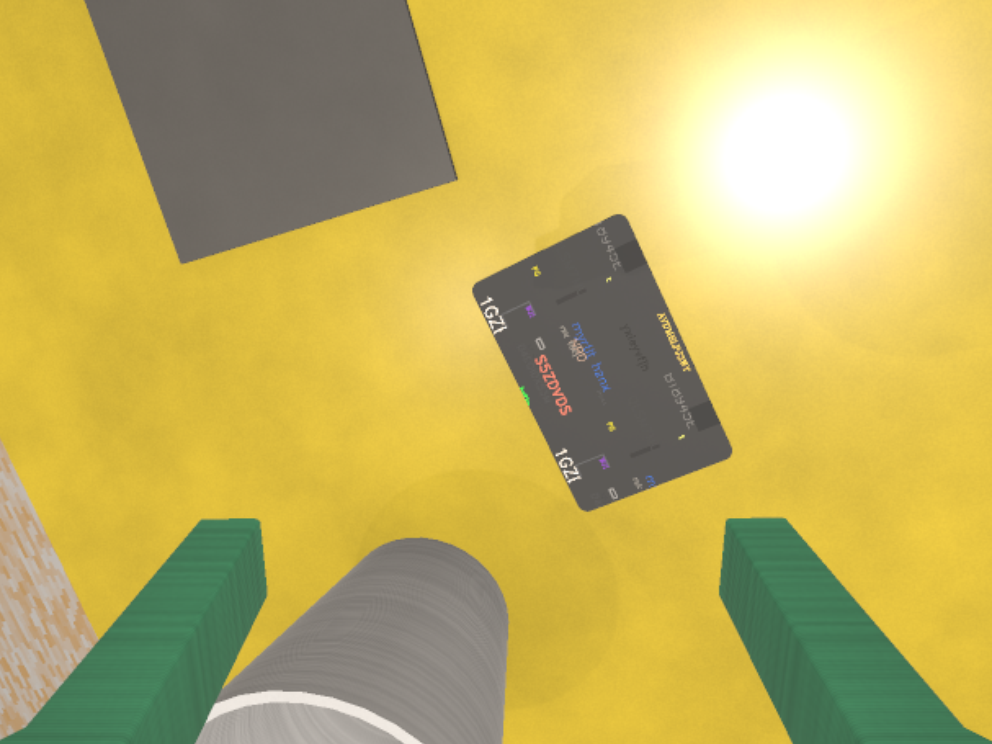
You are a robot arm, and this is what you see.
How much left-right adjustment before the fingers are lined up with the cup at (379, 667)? 2.8 centimetres to the left
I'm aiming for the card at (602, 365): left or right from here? Right
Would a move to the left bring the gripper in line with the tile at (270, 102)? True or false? True
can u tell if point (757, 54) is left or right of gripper Right
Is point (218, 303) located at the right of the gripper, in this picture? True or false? False
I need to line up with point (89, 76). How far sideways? 13.3 centimetres to the left
